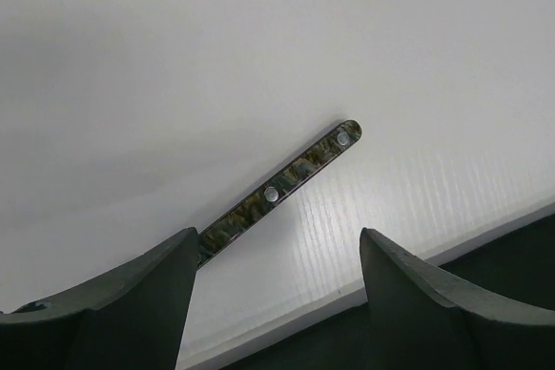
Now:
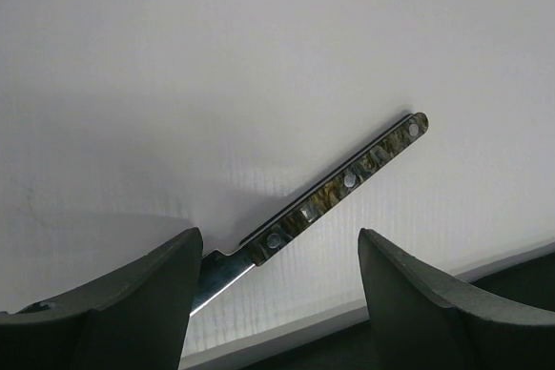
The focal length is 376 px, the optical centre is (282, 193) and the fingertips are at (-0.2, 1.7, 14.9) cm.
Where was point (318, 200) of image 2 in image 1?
[237, 217]
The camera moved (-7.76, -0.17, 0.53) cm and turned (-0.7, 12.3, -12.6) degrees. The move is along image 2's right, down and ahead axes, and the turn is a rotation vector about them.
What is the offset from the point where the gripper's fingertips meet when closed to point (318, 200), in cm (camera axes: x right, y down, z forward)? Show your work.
Match in image 1: (237, 217)
Lens distortion: small
Without the rotation = (237, 217) rotated by (0.7, -12.3, 12.6) degrees = (148, 193)
Shift in x = 148 − 318 = -170 px
Pixels from centre = 148 − 282 = -134 px
Depth = (focal length × move right − pixels from centre × move ahead) / shift = (376 × (-7.76) − (-134) × 0.53) / (-170) = (-2917.76 − (-71.02)) / (-170) = -2846.74 / (-170) = 16.7 cm
Right of the camera = (x − centre x) × depth / focal length = (318 − 282) × 16.7 / 376 = 1.6 cm
Down from the camera = (y − centre y) × depth / focal length = (200 − 193) × 16.7 / 376 = 0.3 cm
Offset = (right, down, depth) − fingertips = (1.6, 0.3, 16.7) − (-0.2, 1.7, 14.9) = (1.8, -1.4, 1.8) cm
Between the fingers? no
